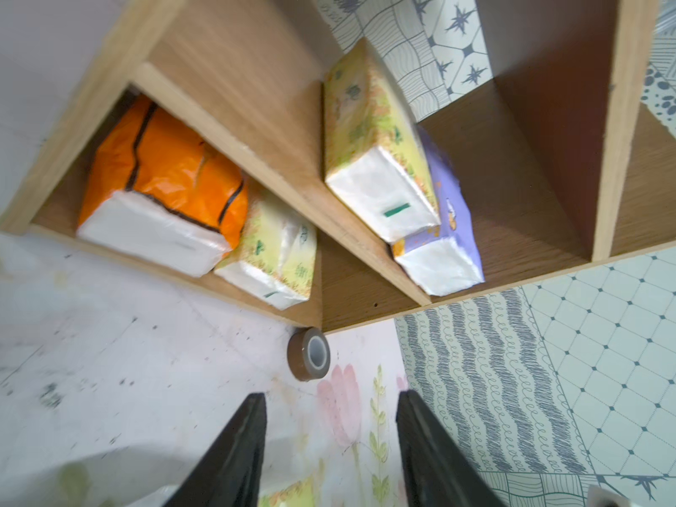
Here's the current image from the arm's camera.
### How far away does the spot at (19, 267) sit from the point where this was shot?
Options: 0.361 metres | 0.180 metres
0.180 metres

### Please tell me the depth of the spot at (651, 476) as seen from the camera.
Options: 0.220 metres | 0.455 metres | 0.107 metres
0.455 metres

### How far into the scene is the spot at (306, 139), counting from the camera?
Options: 0.189 metres | 0.306 metres | 0.116 metres
0.189 metres

### Depth estimate for the spot at (3, 322), please.
Options: 0.285 metres | 0.168 metres
0.168 metres

### How far do you reckon the spot at (306, 139) is from the spot at (506, 100)?
Options: 0.286 metres | 0.204 metres
0.286 metres

### Quick one: depth of the spot at (506, 100)?
Options: 0.339 metres | 0.482 metres
0.339 metres

### Let me know the depth of the spot at (143, 165).
Options: 0.082 metres | 0.176 metres
0.176 metres

### Camera distance of the spot at (23, 86)?
Options: 0.450 metres | 0.209 metres
0.209 metres

